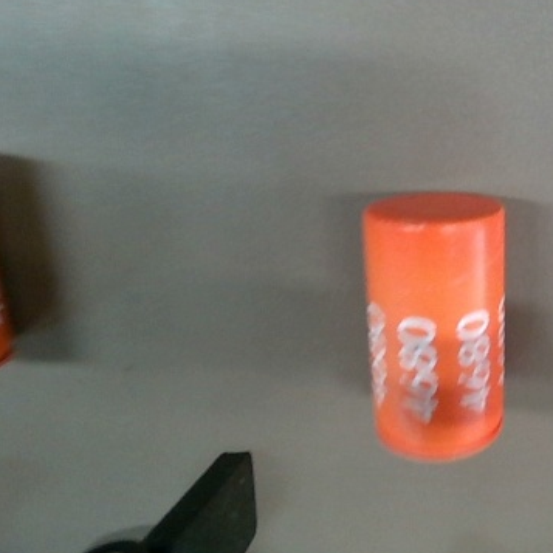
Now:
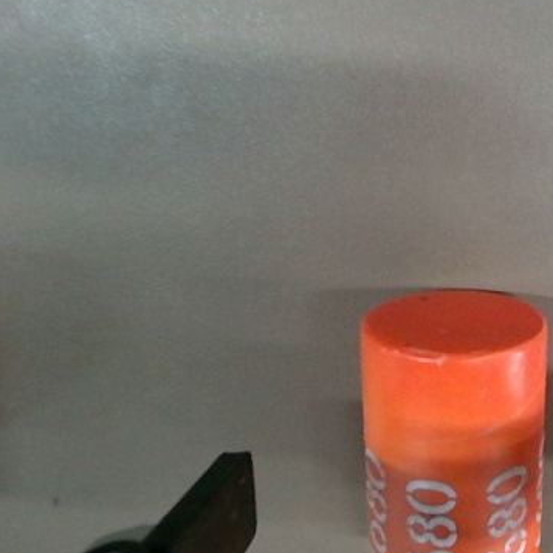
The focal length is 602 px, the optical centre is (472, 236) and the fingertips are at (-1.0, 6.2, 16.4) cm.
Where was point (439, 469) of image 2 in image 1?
[422, 309]
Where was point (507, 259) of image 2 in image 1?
[476, 167]
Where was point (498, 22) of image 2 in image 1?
out of view
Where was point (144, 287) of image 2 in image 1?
[194, 195]
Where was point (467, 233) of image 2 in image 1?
[444, 147]
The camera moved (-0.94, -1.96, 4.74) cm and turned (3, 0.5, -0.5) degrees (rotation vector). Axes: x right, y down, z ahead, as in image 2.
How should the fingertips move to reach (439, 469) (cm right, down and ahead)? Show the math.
Match in image 1: (422, 309)
Lens distortion: small
Without the rotation = (422, 309) rotated by (-3, -0.5, 0.5) degrees = (416, 341)
Parallax in y = 341 - 469 = -128 px
Pixels from centre = 341 - 236 = 105 px
Depth = (focal length * move down - pixels from centre * move ahead) / parallax = (602 * (-1.96) - 105 * 4.74) / (-128) = (-1179.92 - 497.7) / (-128) = -1677.62 / (-128) = 13.1 cm
Right of the camera = (x - centre x) * depth / focal length = (439 - 472) * 13.1 / 602 = -0.7 cm
Down from the camera = (y - centre y) * depth / focal length = (469 - 236) * 13.1 / 602 = 5.1 cm
Offset = (right, down, depth) - fingertips = (-0.7, 5.1, 13.1) - (-1.0, 6.2, 16.4) = (0.3, -1.1, -3.3) cm
Between the fingers? maybe
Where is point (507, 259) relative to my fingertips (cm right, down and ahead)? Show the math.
Match in image 1: (476, 167)
Lens distortion: small
Without the rotation = (476, 167) rotated by (-3, -0.5, 0.5) degrees = (471, 199)
Parallax in y = 199 - 259 = -60 px
Pixels from centre = 199 - 236 = -37 px
Depth = (focal length * move down - pixels from centre * move ahead) / parallax = (602 * (-1.96) - (-37) * 4.74) / (-60) = (-1179.92 - (-175.38)) / (-60) = -1004.54 / (-60) = 16.7 cm
Right of the camera = (x - centre x) * depth / focal length = (507 - 472) * 16.7 / 602 = 1.0 cm
Down from the camera = (y - centre y) * depth / focal length = (259 - 236) * 16.7 / 602 = 0.6 cm
Offset = (right, down, depth) - fingertips = (1.0, 0.6, 16.7) - (-1.0, 6.2, 16.4) = (2.0, -5.6, 0.3) cm
Between the fingers? no
